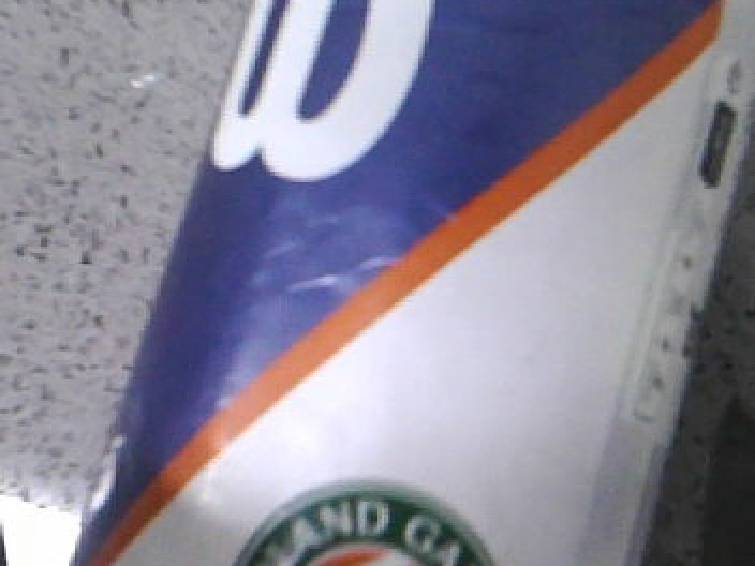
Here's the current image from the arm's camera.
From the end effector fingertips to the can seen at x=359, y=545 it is 5 millimetres.
